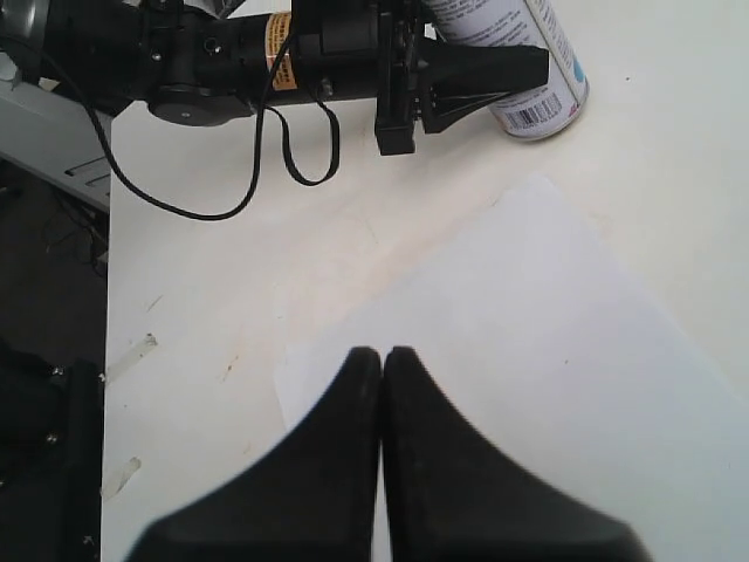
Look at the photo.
The end-effector-frame vertical offset from the gripper line to the can seen at (534,114) comes out to 0.032 m up.
Taken left-right from the claw, the can seen at (534,114) is located 0.100 m to the right.
Relative to the jaws, the side-to-side position of the paper seen at (542,340) is 0.090 m to the right.
From the viewpoint of this photo, the can seen at (534,114) is 0.355 m away.
In this image, the depth of the paper seen at (542,340) is roughly 0.309 m.
